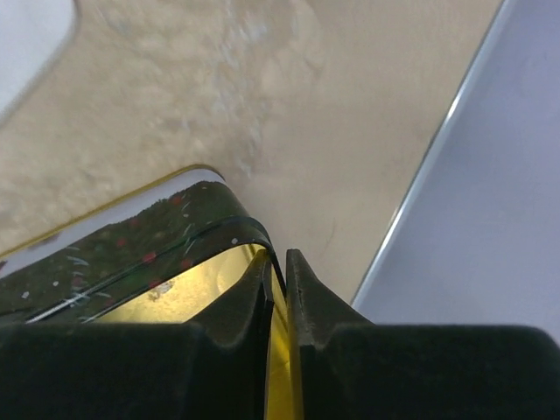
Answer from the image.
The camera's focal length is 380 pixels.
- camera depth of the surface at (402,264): 29.8 cm.
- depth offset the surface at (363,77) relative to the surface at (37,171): 4.3 cm.
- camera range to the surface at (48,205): 14.1 cm.
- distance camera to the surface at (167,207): 15.1 cm.
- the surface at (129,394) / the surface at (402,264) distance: 29.1 cm.
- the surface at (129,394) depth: 3.0 cm.
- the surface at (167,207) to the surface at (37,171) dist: 4.6 cm.
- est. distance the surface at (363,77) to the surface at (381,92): 1.5 cm.
